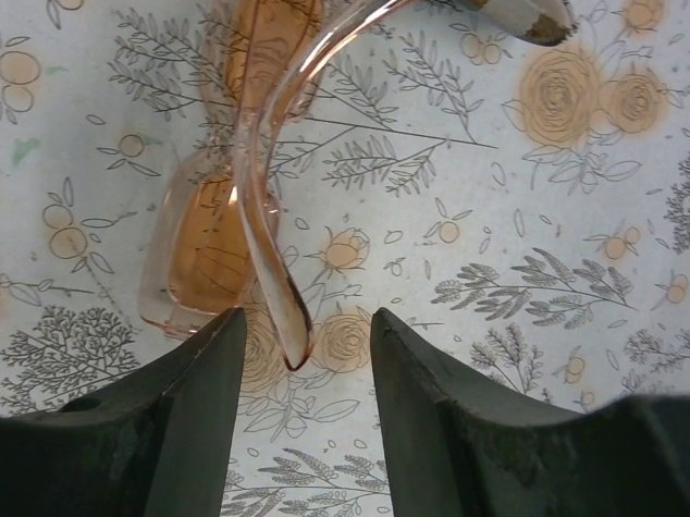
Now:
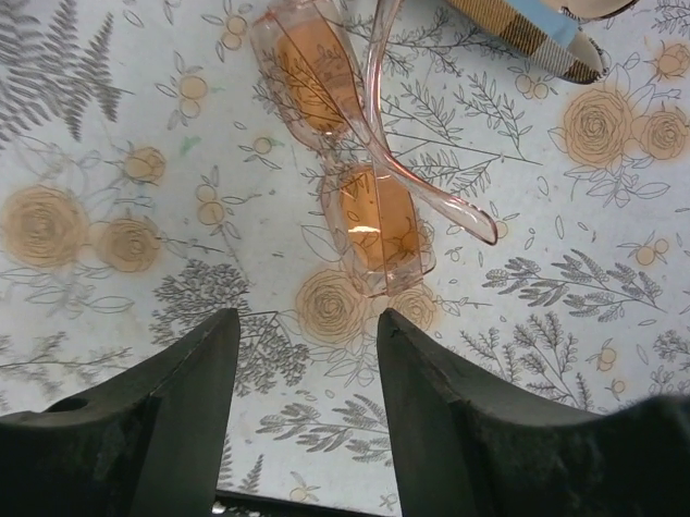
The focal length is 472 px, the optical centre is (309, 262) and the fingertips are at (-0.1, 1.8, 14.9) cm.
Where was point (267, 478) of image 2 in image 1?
out of view
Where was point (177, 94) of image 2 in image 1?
out of view
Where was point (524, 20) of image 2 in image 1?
out of view
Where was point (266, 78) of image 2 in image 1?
[125, 51]
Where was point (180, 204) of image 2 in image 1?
[21, 233]
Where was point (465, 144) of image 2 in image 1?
[401, 127]
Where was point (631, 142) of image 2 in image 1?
[598, 113]
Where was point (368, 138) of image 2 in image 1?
[276, 127]
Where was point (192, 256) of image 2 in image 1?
[48, 302]
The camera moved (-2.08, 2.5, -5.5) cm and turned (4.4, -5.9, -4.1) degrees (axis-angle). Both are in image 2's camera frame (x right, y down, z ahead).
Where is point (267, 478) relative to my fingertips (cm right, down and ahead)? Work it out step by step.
Same point in image 1: out of view, so can't triangulate
Estimated depth ≈ 24.9 cm
Right of the camera = (x - centre x) · depth / focal length = (267 - 309) · 24.9 / 472 = -2.2 cm
Down from the camera = (y - centre y) · depth / focal length = (478 - 262) · 24.9 / 472 = 11.4 cm
Offset = (right, down, depth) - fingertips = (-2.2, 11.4, 24.9) - (-0.1, 1.8, 14.9) = (-2.1, 9.6, 10.0) cm
If I closed now, would that point be between the fingertips? no
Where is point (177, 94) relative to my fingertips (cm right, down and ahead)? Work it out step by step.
Same point in image 1: out of view, so can't triangulate
Estimated depth ≈ 22.6 cm
Right of the camera = (x - centre x) · depth / focal length = (177 - 309) · 22.6 / 472 = -6.3 cm
Down from the camera = (y - centre y) · depth / focal length = (94 - 262) · 22.6 / 472 = -8.0 cm
Offset = (right, down, depth) - fingertips = (-6.3, -8.0, 22.6) - (-0.1, 1.8, 14.9) = (-6.2, -9.8, 7.7) cm
If I closed now, would that point be between the fingertips? no
